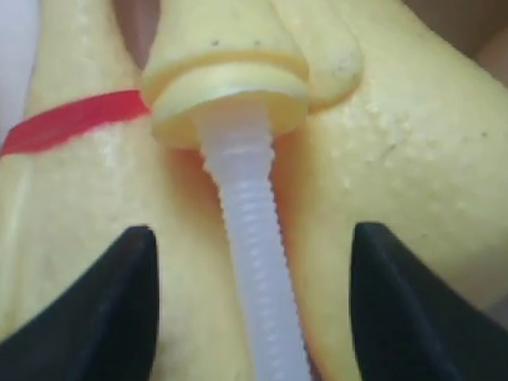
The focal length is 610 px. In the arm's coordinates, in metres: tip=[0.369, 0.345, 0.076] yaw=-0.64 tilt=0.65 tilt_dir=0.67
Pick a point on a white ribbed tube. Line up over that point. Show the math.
White ribbed tube: pixel (234, 130)
Going straight down, the gripper lands at: (253, 276)
Error right in the image ~ -0.005 m
Error up in the image ~ 0.031 m
Image right, in the arm's axes = (cos(yaw), sin(yaw)) = (cos(-0.64), sin(-0.64)) = (0.802, -0.597)
Image up, in the arm's axes = (-sin(yaw), cos(yaw)) = (0.597, 0.802)
Move = error right * image right + error up * image up = -0.005 * (0.802, -0.597) + 0.031 * (0.597, 0.802) = (0.014, 0.028) m
Target = tip + move = (0.369, 0.345) + (0.014, 0.028) = (0.383, 0.373) m
Length of the move = sqrt(0.014**2 + 0.028**2) = 0.031 m
Lined up already (within 0.02 m)? 0.031 >= 0.02, so no
